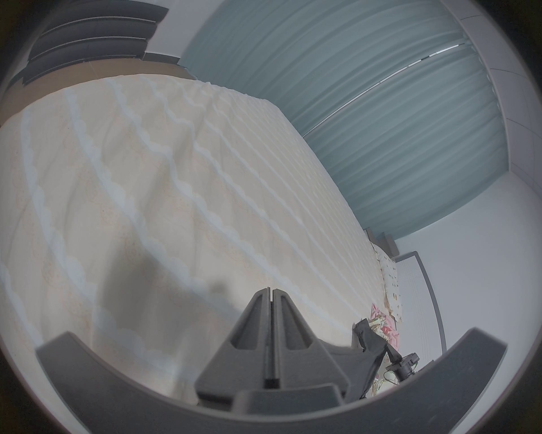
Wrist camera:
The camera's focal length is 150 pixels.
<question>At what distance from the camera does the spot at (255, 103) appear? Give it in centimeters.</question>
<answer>56.2</answer>
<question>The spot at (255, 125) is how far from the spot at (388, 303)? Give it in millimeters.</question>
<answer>1386</answer>
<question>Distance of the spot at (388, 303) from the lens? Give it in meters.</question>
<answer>0.815</answer>
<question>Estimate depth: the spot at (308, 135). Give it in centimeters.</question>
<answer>120.8</answer>
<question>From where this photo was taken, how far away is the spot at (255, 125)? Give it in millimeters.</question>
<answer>431</answer>
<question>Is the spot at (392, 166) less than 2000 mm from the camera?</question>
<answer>Yep.</answer>
